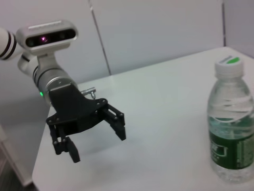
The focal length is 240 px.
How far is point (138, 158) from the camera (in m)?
0.429
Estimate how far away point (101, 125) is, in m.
0.545
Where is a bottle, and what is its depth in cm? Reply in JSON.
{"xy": [232, 135], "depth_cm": 30.4}
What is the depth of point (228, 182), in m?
0.348
